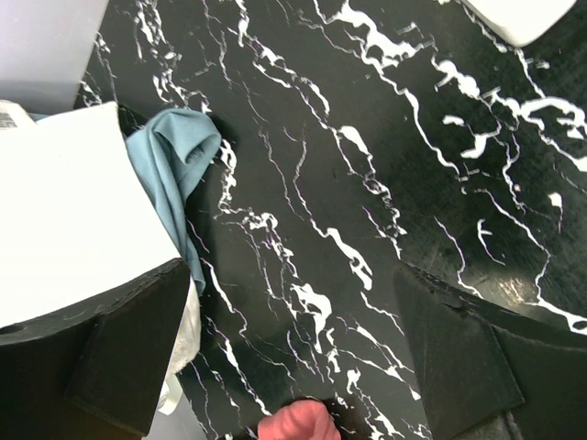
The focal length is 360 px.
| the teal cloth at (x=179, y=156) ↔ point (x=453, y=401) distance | 29.0 cm |
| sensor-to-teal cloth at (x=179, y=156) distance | 32.1 cm |
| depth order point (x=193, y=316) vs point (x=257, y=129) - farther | point (x=193, y=316) |
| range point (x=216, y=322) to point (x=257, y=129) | 19.5 cm |
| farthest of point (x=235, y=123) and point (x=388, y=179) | point (x=235, y=123) |
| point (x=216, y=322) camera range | 36.1 cm |
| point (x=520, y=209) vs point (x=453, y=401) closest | point (x=453, y=401) |
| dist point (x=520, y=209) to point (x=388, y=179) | 7.7 cm |
